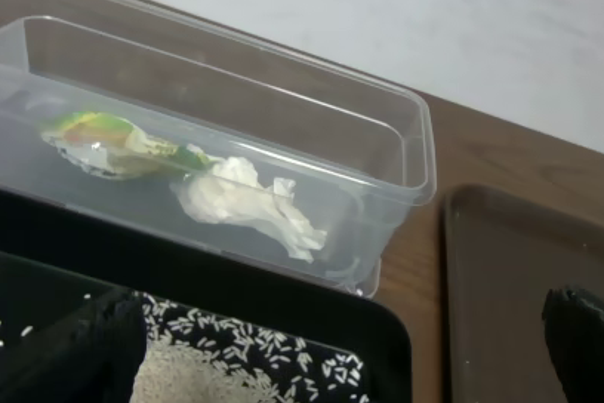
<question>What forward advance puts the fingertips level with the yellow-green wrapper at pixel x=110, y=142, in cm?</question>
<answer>18.4</answer>
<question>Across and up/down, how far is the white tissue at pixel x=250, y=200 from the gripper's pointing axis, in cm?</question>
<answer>left 5.8, down 9.5</answer>
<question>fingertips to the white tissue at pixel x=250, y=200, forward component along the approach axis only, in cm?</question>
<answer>18.5</answer>
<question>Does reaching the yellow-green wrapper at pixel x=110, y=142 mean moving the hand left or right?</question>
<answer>left</answer>
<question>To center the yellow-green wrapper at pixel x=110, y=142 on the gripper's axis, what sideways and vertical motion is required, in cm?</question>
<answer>left 13.8, down 5.4</answer>
